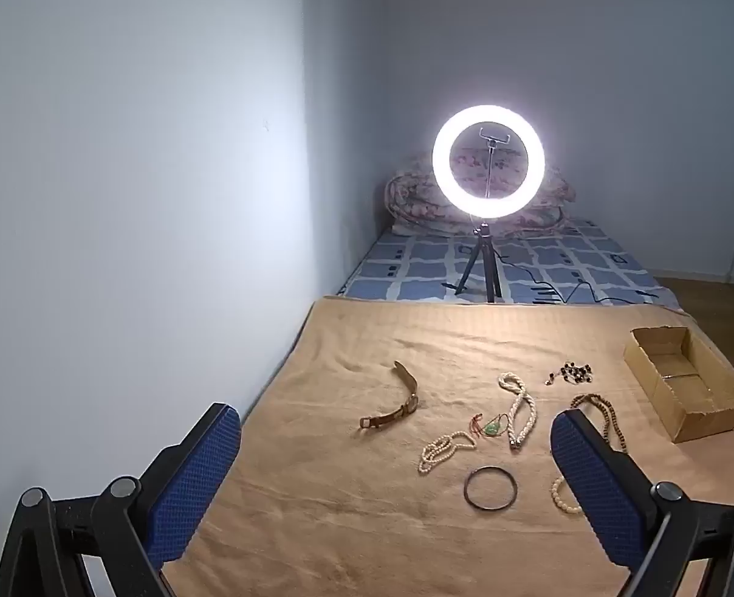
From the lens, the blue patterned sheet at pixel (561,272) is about 41.7 inches away.
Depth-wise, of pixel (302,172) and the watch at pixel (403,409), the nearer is the watch at pixel (403,409).
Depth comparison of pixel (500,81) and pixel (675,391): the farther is pixel (500,81).
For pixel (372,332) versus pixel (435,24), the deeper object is pixel (435,24).
